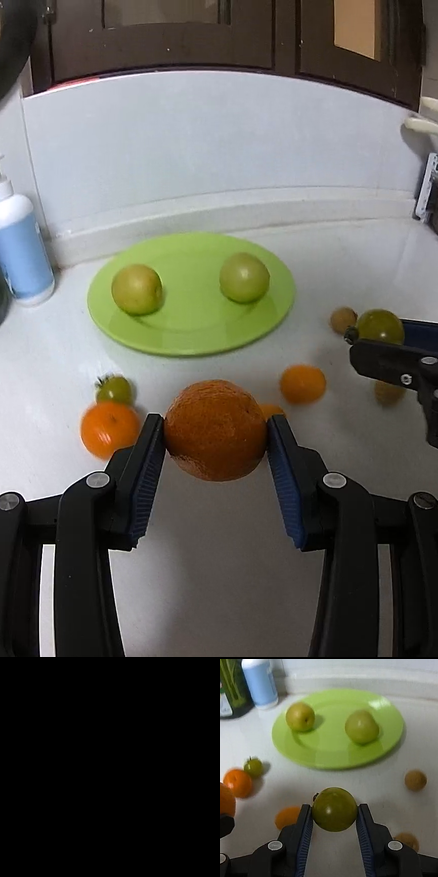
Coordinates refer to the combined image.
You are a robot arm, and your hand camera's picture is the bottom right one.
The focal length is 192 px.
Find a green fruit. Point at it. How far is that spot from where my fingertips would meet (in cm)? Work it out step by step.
Where the fingertips would meet: pixel (335, 810), depth ≈ 12.9 cm
Green fruit: pixel (335, 809), depth ≈ 10.7 cm
Ahead = object depth - fingertip depth = 10.7 - 12.9 = -2.2 cm
Right of the fingertips ≈ 0.0 cm
Down from the fingertips ≈ -0.7 cm
Total distance = √(ahead² + right² + down²) = √((-2.2)² + 0.0² + (-0.7)²) = 2.3 cm
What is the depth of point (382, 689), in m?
0.395
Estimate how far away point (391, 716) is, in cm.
31.3
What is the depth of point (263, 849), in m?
0.072
